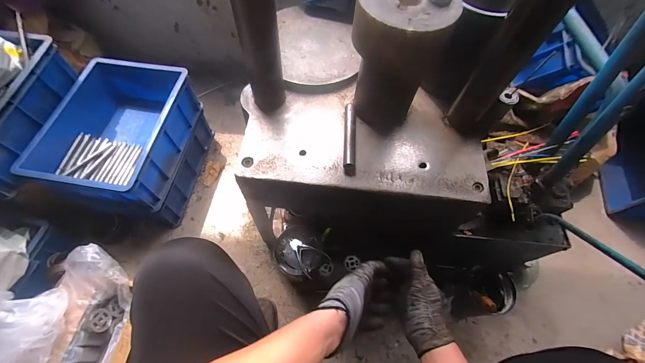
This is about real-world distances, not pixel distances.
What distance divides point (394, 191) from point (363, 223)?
0.335 m

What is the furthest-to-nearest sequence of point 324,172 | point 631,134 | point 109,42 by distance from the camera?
point 109,42, point 631,134, point 324,172

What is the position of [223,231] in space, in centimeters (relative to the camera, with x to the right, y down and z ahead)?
(-30.9, 15.7, 90.8)

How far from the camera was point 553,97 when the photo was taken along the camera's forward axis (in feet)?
2.099

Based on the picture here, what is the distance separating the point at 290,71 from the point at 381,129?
0.230m

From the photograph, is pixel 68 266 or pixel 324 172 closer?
pixel 324 172

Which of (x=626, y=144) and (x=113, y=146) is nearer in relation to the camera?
(x=113, y=146)

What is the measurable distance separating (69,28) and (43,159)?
0.592 metres

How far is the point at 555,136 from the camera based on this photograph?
571 mm

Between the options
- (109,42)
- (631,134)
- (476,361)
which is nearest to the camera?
(476,361)

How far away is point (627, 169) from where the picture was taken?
1019 millimetres

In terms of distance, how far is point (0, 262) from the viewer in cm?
64.0

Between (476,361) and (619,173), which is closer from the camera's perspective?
(476,361)

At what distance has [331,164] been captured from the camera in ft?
1.745

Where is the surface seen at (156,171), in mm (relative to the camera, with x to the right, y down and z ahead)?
(-437, -27, 764)

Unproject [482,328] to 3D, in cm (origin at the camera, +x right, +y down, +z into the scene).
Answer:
(45.1, 41.4, 81.6)

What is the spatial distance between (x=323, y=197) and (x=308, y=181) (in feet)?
1.188

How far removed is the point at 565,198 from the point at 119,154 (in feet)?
3.698

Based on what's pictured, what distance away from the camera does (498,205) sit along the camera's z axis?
0.628 m

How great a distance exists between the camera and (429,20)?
0.387 m

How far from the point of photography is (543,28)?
40.1 cm

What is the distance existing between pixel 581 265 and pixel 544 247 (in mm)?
379

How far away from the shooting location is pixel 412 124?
1.928 feet
